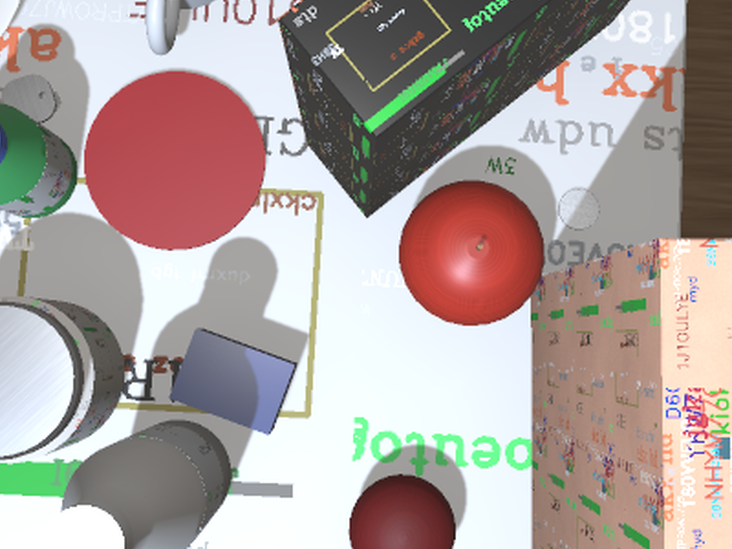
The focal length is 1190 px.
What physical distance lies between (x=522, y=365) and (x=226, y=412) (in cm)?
16.8

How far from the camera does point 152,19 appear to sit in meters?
0.616

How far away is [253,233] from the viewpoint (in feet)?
2.221

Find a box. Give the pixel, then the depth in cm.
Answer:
(685, 456), 38.6 cm

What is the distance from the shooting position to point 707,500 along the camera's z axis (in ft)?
1.263

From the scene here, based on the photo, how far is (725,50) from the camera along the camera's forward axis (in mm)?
1546

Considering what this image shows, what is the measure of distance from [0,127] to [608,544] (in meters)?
0.337

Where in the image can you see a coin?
(579, 209)

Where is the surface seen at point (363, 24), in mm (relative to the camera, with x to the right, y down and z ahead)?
(-1, -86, 407)

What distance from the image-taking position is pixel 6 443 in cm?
56.6

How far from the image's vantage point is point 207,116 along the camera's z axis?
676mm

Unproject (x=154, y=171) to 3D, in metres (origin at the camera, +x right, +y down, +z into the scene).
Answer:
(-0.119, -0.059, 0.674)

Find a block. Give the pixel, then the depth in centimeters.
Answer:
(233, 381), 63.7 centimeters

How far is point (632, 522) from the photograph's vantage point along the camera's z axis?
0.429 meters

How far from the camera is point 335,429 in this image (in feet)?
2.204
